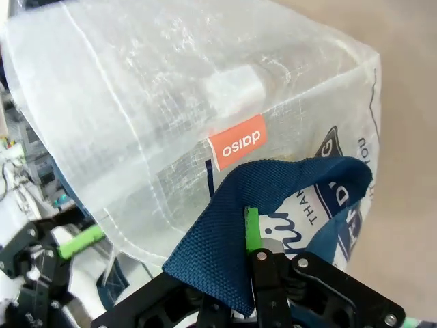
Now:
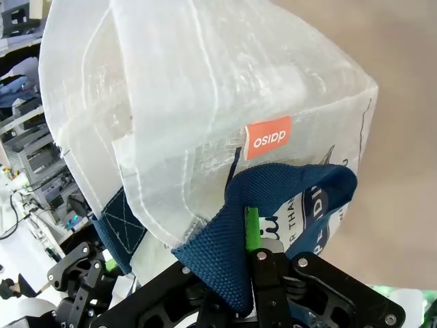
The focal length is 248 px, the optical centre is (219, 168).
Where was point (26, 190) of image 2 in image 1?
[19, 161]
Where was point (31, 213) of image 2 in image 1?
[20, 185]
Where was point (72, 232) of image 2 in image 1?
[58, 211]
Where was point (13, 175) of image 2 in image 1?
[8, 145]
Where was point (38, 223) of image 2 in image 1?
[26, 196]
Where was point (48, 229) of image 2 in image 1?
[34, 204]
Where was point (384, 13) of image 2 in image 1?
[409, 40]
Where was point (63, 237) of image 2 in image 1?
[48, 214]
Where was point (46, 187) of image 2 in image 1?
[39, 162]
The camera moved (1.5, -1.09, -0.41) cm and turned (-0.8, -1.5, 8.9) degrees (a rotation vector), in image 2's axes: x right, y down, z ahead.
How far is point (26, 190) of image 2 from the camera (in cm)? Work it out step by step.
In image 1: (19, 161)
Lens distortion: too large to triangulate
Depth ≈ 190.9 cm
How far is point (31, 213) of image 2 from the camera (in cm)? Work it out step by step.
In image 1: (20, 185)
Lens distortion: too large to triangulate
Depth ≈ 198.4 cm
